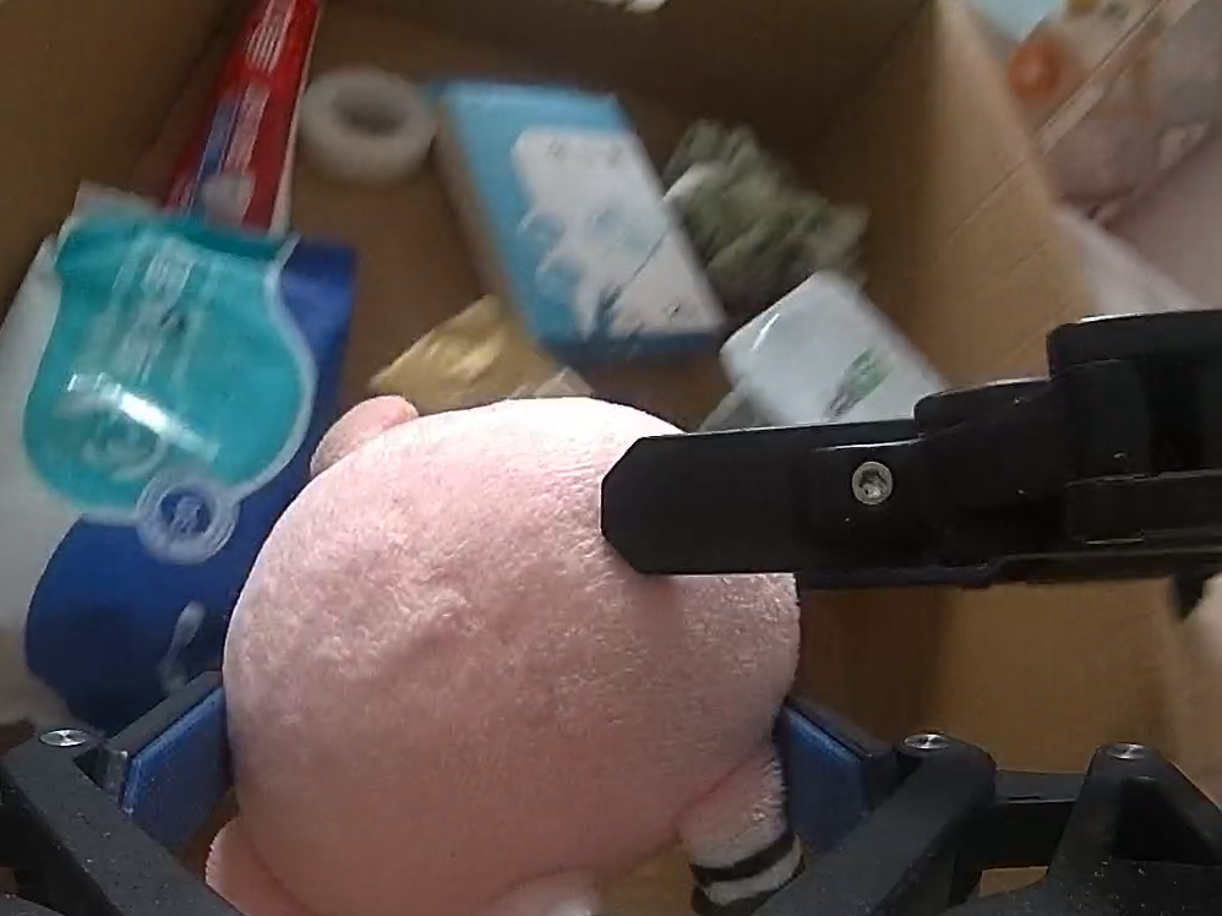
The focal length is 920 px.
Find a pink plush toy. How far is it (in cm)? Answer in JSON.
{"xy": [480, 719], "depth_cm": 11.0}
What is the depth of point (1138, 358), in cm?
7.9
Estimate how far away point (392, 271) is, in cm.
28.2
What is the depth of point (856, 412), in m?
0.234
